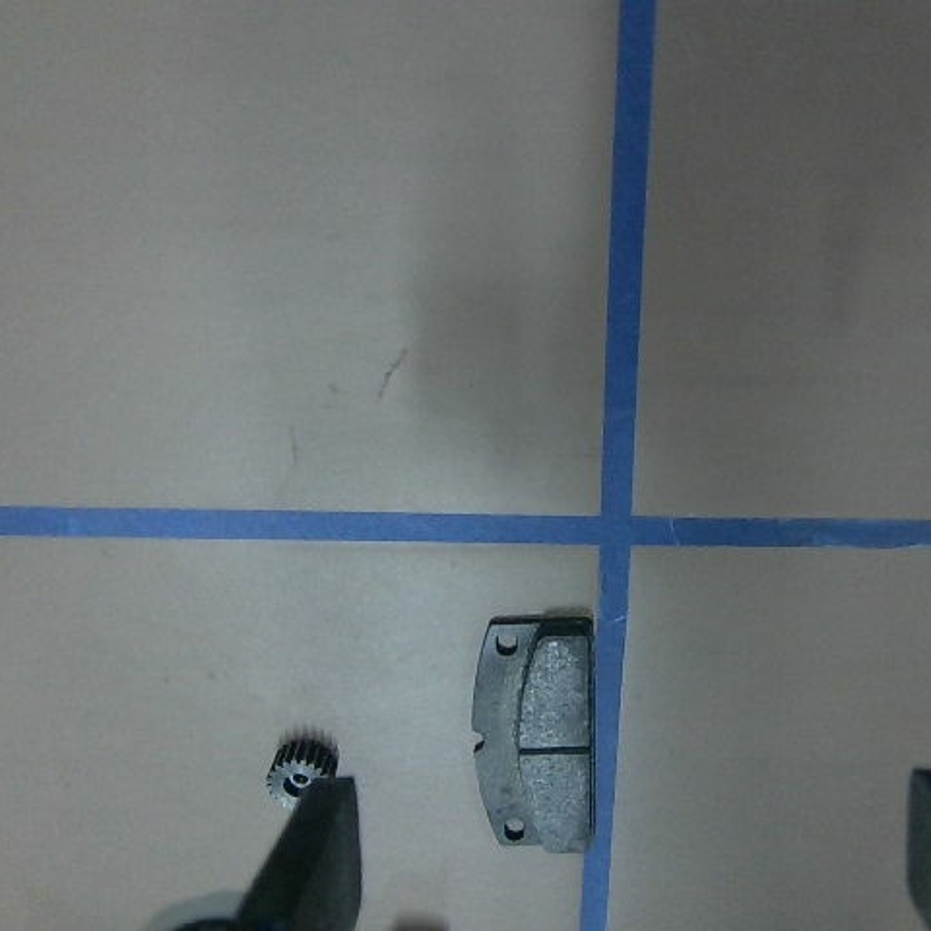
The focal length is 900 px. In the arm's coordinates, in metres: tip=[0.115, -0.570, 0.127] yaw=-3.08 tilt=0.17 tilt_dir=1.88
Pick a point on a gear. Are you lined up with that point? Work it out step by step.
Gear: pixel (305, 761)
Going straight down, the gripper lands at: (580, 533)
Gap right in the picture ≈ -0.095 m
Gap up in the picture ≈ -0.076 m
Picture right, in the arm's axes = (cos(yaw), sin(yaw)) = (cos(-3.08), sin(-3.08)) = (-0.998, -0.062)
Picture up, in the arm's axes = (-sin(yaw), cos(yaw)) = (0.062, -0.998)
Move = gap right × picture right + gap up × picture up = -0.095 × (-0.998, -0.062) + (-0.076) × (0.062, -0.998) = (0.090, 0.082) m
Target = tip + move = (0.115, -0.570) + (0.090, 0.082) = (0.205, -0.488) m
Distance to move = √(0.090² + 0.082²) = 0.122 m
Lined up (within 0.02 m)? 0.122 ≥ 0.02, so no
